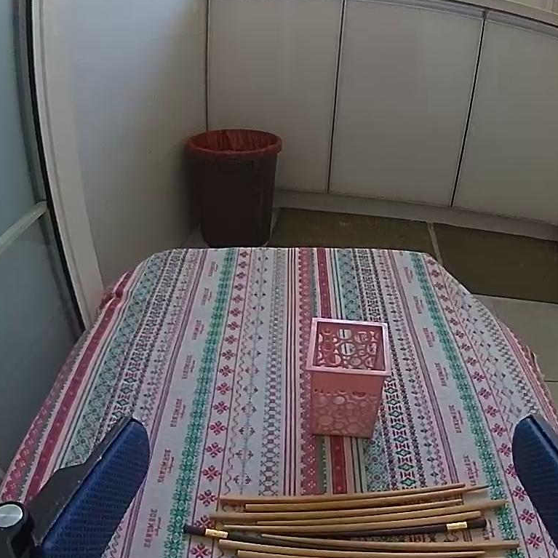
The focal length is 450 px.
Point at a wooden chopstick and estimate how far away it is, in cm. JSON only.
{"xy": [246, 555], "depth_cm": 33.6}
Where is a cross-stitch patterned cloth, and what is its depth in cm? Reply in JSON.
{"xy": [197, 342], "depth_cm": 56.1}
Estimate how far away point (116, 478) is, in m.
0.09
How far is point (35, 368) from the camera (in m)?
0.47
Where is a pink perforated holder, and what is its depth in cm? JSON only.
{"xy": [347, 398], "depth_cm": 42.4}
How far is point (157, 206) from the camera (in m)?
1.05
